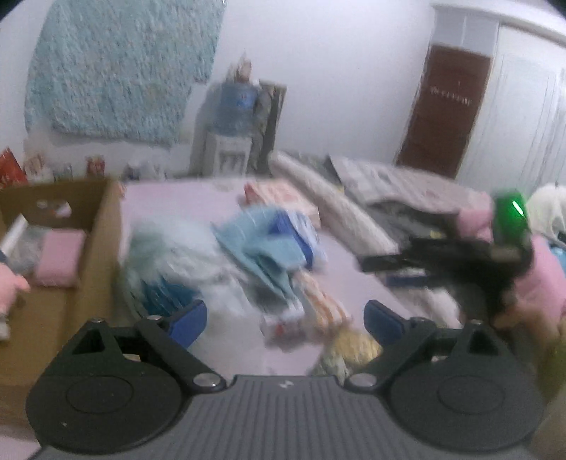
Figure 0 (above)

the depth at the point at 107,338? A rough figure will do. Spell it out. seventy-two millimetres
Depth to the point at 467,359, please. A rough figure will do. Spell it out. sixty-one millimetres
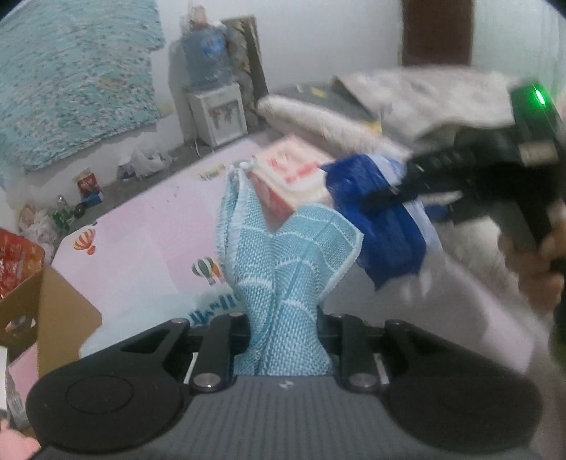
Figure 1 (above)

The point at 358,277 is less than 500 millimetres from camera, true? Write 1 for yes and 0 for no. 1
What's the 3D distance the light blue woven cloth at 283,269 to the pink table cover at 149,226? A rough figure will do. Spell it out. three hundred sixty-two millimetres
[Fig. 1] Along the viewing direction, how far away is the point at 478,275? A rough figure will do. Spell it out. two hundred sixty-three millimetres
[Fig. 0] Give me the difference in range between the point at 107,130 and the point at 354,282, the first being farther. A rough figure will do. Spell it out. nine hundred two millimetres
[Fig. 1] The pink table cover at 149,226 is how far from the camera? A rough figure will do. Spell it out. four hundred four millimetres
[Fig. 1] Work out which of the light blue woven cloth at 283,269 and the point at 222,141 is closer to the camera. the light blue woven cloth at 283,269
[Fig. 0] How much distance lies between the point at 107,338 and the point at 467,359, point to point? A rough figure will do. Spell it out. one hundred sixteen millimetres
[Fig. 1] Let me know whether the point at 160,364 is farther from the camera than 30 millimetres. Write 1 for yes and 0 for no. 1
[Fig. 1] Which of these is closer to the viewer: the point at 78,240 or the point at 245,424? the point at 245,424
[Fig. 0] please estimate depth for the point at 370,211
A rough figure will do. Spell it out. six hundred twenty-two millimetres
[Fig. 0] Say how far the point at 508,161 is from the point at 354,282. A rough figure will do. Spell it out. two thousand four hundred twenty millimetres
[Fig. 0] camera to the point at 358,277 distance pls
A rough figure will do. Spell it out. four hundred sixty-seven millimetres
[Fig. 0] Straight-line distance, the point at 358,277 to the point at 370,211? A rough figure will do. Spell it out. two hundred twenty millimetres
